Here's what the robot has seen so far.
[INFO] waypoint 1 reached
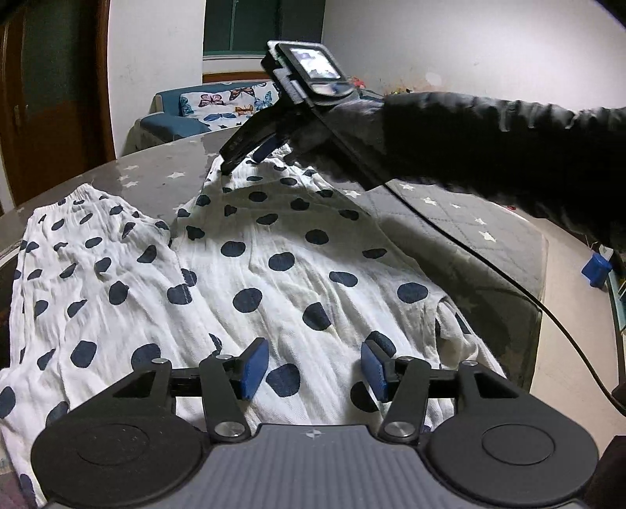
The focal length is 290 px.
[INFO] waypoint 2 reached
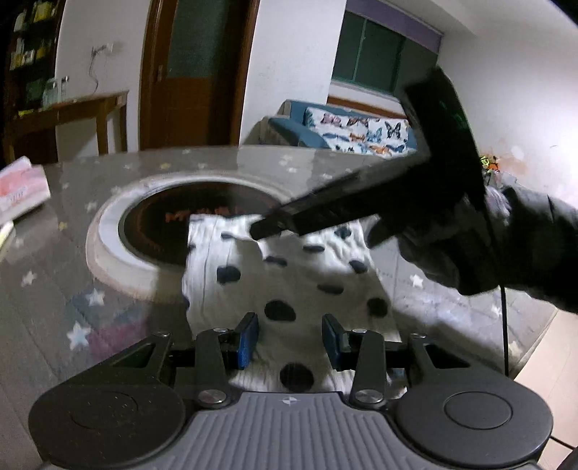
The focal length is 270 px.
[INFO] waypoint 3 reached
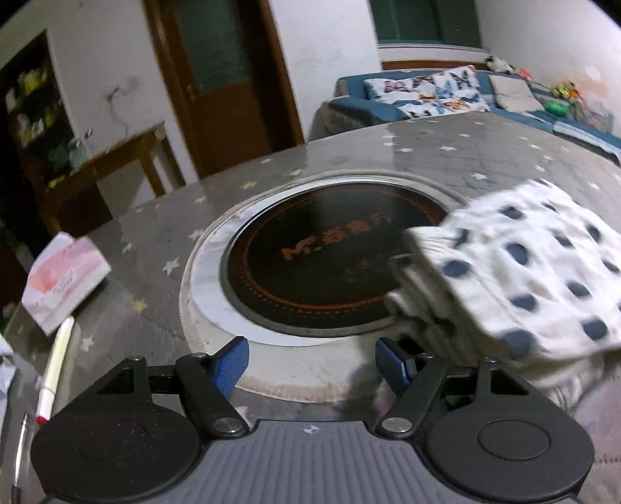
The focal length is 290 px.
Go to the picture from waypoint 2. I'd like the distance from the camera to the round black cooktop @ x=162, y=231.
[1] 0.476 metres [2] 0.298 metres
2
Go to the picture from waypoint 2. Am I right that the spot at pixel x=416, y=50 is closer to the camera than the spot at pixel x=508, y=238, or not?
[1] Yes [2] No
2
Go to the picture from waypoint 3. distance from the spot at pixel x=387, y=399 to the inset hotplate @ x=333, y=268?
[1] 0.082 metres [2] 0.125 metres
2
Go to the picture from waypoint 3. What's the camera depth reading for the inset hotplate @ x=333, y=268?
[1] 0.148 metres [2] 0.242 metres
2
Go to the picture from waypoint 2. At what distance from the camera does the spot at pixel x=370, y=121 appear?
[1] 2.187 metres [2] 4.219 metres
1
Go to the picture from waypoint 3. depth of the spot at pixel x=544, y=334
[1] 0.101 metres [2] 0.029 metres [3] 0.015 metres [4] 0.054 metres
1
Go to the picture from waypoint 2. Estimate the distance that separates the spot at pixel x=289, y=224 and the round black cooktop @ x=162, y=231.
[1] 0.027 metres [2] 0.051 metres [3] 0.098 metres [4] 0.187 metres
4
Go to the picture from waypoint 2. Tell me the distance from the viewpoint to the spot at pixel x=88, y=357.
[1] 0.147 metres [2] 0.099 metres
1
